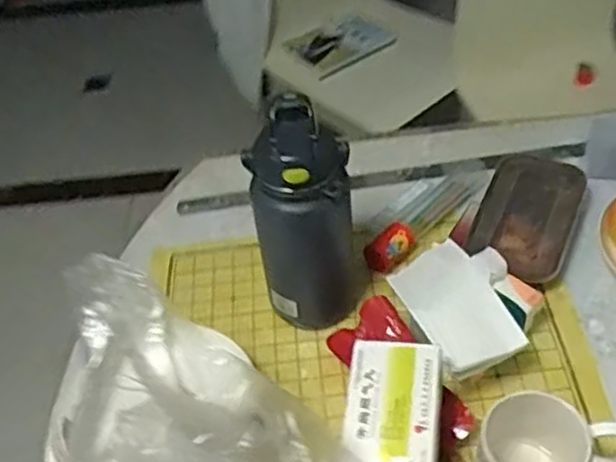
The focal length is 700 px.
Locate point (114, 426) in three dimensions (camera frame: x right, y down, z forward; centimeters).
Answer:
(-16.0, 16.2, 58.1)

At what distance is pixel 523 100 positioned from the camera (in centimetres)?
168.2

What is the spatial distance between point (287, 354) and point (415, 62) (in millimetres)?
1145

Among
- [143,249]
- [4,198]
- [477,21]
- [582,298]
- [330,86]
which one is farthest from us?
[4,198]

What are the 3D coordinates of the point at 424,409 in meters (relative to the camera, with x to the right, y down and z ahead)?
(0.102, 0.157, 0.601)

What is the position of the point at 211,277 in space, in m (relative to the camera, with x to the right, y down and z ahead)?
(-0.120, 0.059, 0.886)

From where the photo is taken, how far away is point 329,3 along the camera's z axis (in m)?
1.854

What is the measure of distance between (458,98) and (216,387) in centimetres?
131.5

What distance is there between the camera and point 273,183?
70.8 centimetres

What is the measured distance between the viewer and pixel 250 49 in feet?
6.065

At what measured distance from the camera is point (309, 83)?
1837mm

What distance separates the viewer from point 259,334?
817mm

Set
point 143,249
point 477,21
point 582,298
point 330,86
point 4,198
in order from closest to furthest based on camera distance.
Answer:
point 582,298 < point 143,249 < point 477,21 < point 330,86 < point 4,198

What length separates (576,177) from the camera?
34.28 inches

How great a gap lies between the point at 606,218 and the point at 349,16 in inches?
47.75

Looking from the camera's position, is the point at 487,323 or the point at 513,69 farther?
the point at 513,69

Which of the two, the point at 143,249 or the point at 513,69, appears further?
the point at 513,69

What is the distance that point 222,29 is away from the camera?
181.6 centimetres

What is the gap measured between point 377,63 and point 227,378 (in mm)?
1387

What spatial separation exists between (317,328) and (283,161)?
0.732 ft

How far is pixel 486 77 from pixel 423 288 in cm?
104.7

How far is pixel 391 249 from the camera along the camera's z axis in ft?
2.740

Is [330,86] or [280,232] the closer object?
[280,232]
